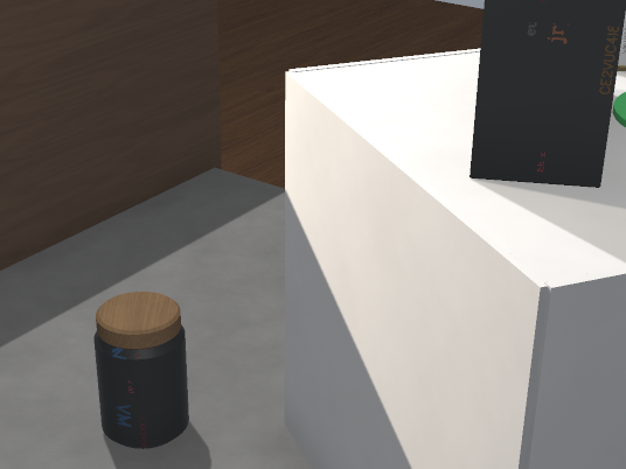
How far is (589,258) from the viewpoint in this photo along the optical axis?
0.476 meters

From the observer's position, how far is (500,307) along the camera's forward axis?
48.5 cm

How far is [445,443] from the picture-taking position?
0.560 m

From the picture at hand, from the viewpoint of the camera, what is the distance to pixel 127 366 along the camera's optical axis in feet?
2.462

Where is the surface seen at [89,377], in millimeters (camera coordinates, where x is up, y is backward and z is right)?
(-111, -868, -174)

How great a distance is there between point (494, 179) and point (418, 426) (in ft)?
0.453

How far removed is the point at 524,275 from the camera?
1.516 feet

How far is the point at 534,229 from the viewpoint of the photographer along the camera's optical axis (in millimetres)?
501

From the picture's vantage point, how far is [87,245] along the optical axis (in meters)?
1.072

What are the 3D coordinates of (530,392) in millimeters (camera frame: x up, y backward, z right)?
(-67, -475, 93)

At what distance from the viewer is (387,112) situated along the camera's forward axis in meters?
0.635
